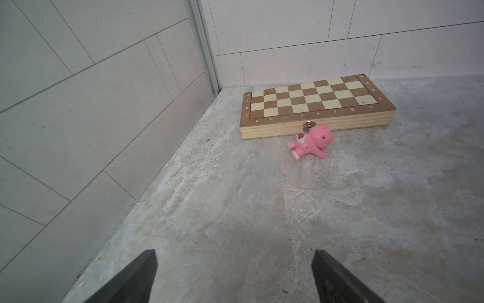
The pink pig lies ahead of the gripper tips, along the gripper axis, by 177 mm.
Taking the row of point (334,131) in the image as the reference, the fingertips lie below it.
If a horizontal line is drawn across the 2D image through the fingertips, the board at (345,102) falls above it.
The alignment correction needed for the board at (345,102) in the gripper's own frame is 196 mm to the right and 41 mm up.
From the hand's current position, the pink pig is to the right.
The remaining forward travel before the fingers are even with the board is 238 mm.
